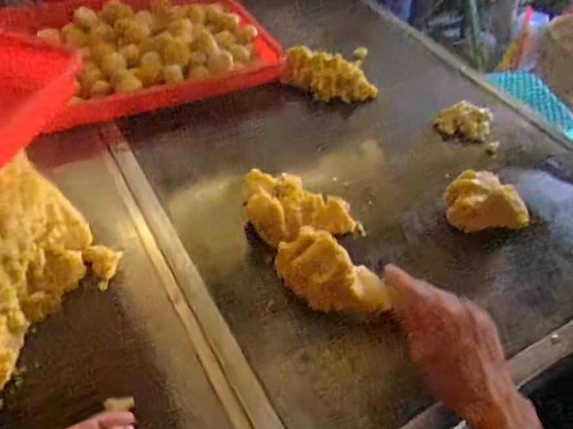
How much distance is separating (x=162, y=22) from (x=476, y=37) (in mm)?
1556

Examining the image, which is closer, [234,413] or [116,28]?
[234,413]

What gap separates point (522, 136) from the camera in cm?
79.8

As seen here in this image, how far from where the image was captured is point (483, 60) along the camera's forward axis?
6.482 ft

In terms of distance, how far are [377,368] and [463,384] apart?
0.08m

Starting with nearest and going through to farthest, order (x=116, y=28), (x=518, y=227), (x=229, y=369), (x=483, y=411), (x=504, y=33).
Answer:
(x=483, y=411), (x=229, y=369), (x=518, y=227), (x=116, y=28), (x=504, y=33)

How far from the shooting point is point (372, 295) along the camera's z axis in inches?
19.84

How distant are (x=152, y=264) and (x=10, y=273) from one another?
0.447ft

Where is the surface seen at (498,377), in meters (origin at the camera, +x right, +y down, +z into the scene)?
(0.175, 0.135, 0.416)

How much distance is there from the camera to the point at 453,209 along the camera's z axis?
605mm

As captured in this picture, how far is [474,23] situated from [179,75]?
64.18 inches

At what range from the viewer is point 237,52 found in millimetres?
767

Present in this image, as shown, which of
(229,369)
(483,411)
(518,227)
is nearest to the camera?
(483,411)

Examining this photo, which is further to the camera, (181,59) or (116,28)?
(116,28)

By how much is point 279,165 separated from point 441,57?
374mm

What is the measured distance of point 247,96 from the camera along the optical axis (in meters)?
0.78

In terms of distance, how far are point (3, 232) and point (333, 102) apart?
50.6 cm

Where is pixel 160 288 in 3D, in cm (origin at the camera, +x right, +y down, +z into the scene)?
(-13.3, 7.7, 53.4)

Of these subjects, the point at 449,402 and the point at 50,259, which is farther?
the point at 50,259

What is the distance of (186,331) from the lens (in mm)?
501

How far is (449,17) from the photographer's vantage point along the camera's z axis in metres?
2.07

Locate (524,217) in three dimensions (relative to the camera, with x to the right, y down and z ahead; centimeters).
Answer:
(29.1, 0.3, 61.2)

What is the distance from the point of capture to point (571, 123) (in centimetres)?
123.1
